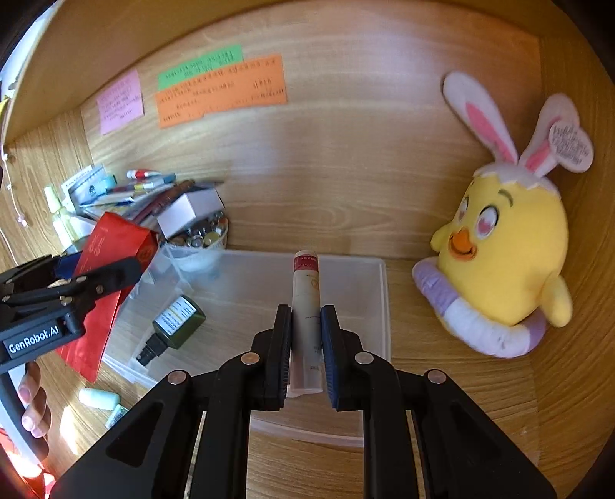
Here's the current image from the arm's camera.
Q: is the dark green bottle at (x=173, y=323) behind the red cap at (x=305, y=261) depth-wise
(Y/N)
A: Y
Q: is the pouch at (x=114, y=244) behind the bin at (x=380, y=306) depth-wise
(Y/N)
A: N
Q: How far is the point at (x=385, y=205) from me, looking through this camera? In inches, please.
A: ~11.2 inches
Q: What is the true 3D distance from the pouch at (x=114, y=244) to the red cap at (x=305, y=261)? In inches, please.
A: ~5.5 inches
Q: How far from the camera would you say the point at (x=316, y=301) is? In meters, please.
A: ~0.120 meters
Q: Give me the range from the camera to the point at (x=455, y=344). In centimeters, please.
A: ~20.7 centimeters
